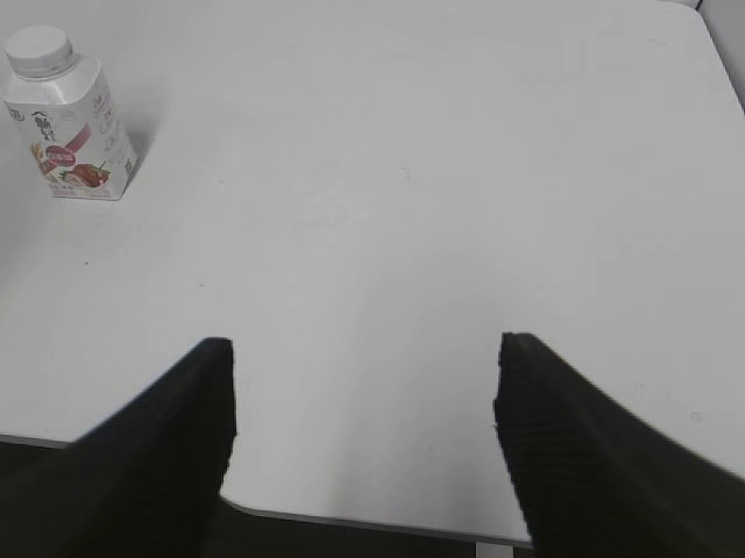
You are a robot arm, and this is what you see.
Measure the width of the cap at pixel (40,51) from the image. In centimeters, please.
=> Somewhere near 3.9 centimeters.
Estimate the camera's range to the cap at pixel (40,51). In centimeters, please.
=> Roughly 36.7 centimeters from the viewpoint.
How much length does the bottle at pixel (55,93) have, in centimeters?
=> Around 12.5 centimeters, longest side.
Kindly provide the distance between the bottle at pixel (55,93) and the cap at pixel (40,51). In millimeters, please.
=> About 26 millimeters, straight-line.
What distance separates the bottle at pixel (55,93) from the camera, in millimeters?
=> Its depth is about 378 millimeters.
